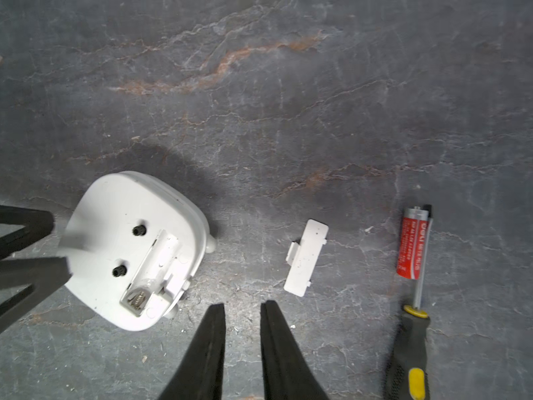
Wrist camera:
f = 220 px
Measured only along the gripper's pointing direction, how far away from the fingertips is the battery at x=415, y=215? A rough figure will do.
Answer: around 8 centimetres
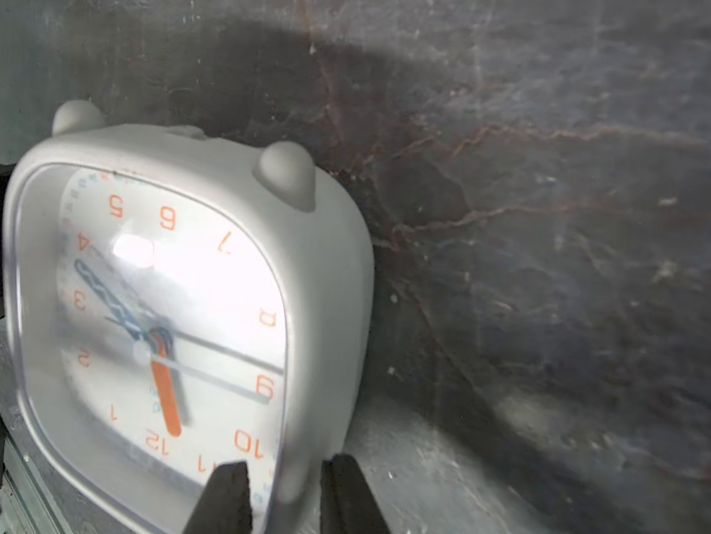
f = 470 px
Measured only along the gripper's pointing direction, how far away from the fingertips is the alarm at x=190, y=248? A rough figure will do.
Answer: around 4 centimetres
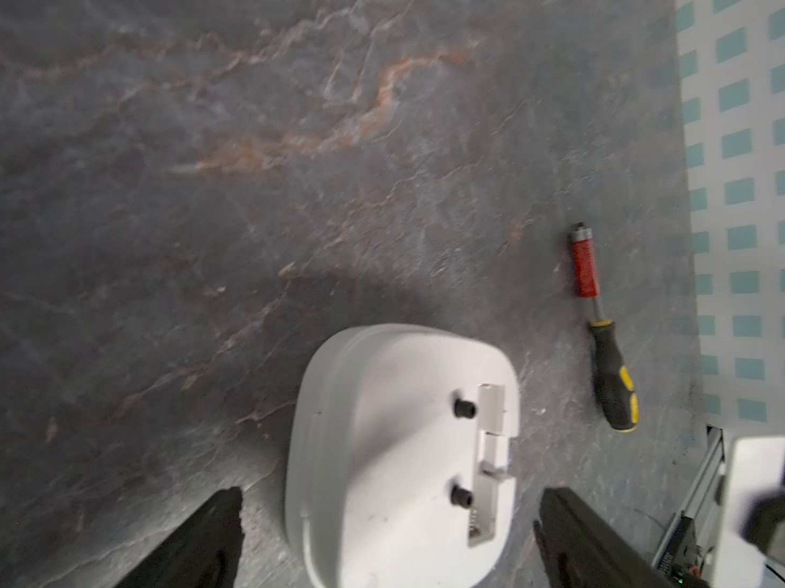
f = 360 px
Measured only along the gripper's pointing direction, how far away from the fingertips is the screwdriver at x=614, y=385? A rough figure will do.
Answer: around 16 centimetres
